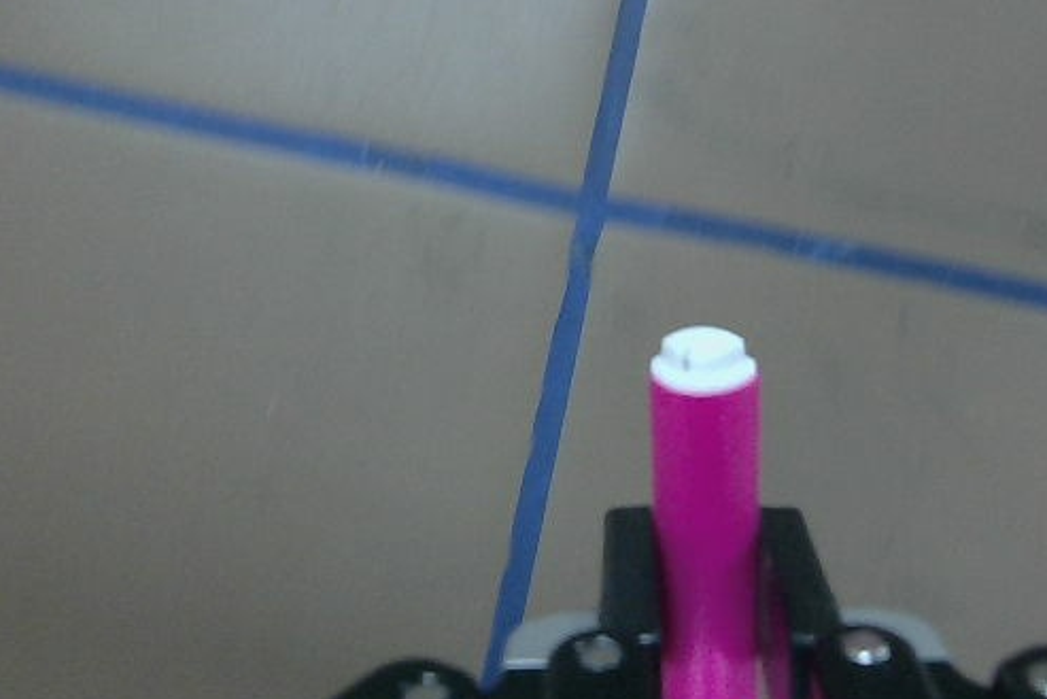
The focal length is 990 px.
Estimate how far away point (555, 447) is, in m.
0.347
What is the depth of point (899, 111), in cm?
37.3
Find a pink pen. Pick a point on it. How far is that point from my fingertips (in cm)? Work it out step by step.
Where the fingertips would meet: at (703, 574), depth ≈ 16.0 cm
Pink pen: at (704, 377), depth ≈ 13.6 cm
Forward = object depth - fingertip depth = 13.6 - 16.0 = -2.4 cm
Right of the fingertips ≈ -0.2 cm
Down from the fingertips ≈ -3.6 cm
Distance = sqrt(forward^2 + right^2 + down^2) = sqrt((-2.4)^2 + (-0.2)^2 + (-3.6)^2) = 4.3 cm
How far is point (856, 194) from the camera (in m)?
0.367
